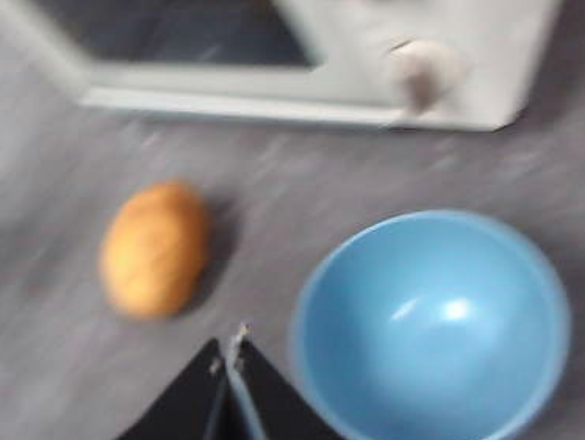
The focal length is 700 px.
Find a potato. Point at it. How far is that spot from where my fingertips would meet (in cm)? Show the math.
Where the fingertips would meet: pixel (228, 356), depth ≈ 13.4 cm
Potato: pixel (155, 246), depth ≈ 43.8 cm
Forward = object depth − fingertip depth = 43.8 − 13.4 = 30.4 cm
Right of the fingertips ≈ -4.5 cm
Down from the fingertips ≈ -0.9 cm
Distance = √(forward² + right² + down²) = √(30.4² + (-4.5)² + (-0.9)²) = 30.7 cm
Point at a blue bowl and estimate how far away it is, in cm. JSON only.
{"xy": [432, 323], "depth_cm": 37.4}
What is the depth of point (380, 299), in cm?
37.9
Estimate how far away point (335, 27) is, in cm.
37.4
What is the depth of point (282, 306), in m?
0.43
